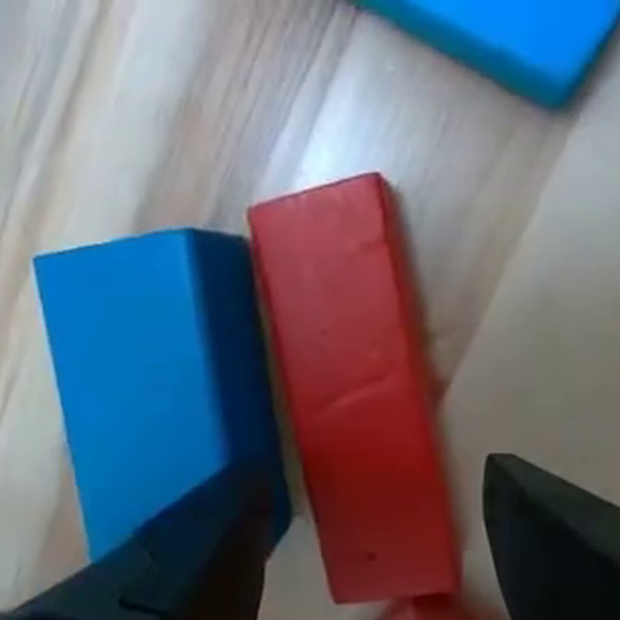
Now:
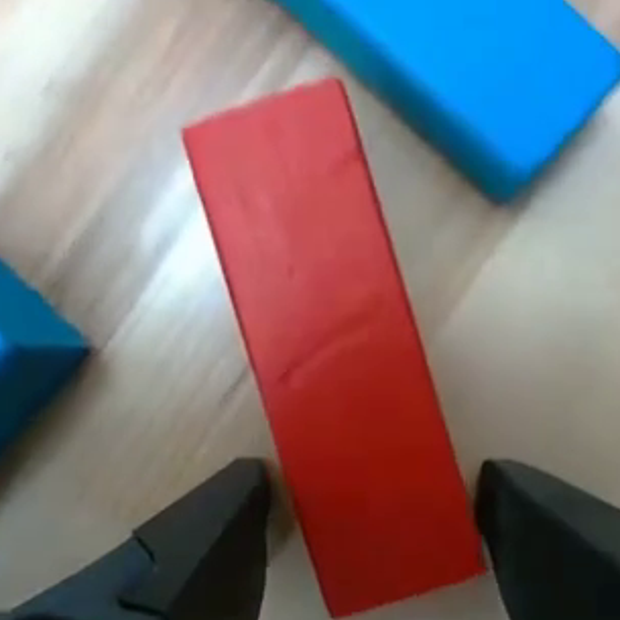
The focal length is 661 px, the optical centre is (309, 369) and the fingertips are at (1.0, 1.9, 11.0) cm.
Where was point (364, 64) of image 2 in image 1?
[409, 19]
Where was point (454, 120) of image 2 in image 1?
[494, 54]
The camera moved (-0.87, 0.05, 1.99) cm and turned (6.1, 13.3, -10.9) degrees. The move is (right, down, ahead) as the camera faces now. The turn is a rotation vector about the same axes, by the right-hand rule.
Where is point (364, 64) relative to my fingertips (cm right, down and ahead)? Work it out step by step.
Match in image 1: (409, 19)
Lens distortion: small
With the camera's turn undone = (409, 19) rotated by (-6.1, -13.3, 10.9) degrees = (308, 119)
Disparity in x = 308 - 364 = -56 px
Pixels from centre = 308 - 309 = -1 px
Depth = (focal length * move right - pixels from centre * move ahead) / disparity = (661 * (-0.87) - (-1) * 1.99) / (-56) = (-575.07 - (-1.99)) / (-56) = -573.08 / (-56) = 10.2 cm
Right of the camera = (x - centre x) * depth / focal length = (364 - 309) * 10.2 / 661 = 0.8 cm
Down from the camera = (y - centre y) * depth / focal length = (64 - 369) * 10.2 / 661 = -4.7 cm
From the fingertips = (right, down, depth) - fingertips = (0.8, -4.7, 10.2) - (1.0, 1.9, 11.0) = (-0.2, -6.6, -0.8) cm
Between the fingers? no
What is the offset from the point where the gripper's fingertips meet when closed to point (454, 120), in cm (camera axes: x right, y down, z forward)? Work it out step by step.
Match in image 1: (494, 54)
Lens distortion: small
With the camera's turn undone = (494, 54) rotated by (-6.1, -13.3, 10.9) degrees = (377, 171)
Disparity in x = 377 - 454 = -77 px
Pixels from centre = 377 - 309 = 68 px
Depth = (focal length * move right - pixels from centre * move ahead) / disparity = (661 * (-0.87) - 68 * 1.99) / (-77) = (-575.07 - 135.32) / (-77) = -710.39 / (-77) = 9.2 cm
Right of the camera = (x - centre x) * depth / focal length = (454 - 309) * 9.2 / 661 = 2.0 cm
Down from the camera = (y - centre y) * depth / focal length = (120 - 369) * 9.2 / 661 = -3.5 cm
From the fingertips = (right, down, depth) - fingertips = (2.0, -3.5, 9.2) - (1.0, 1.9, 11.0) = (1.0, -5.4, -1.8) cm
Between the fingers? no
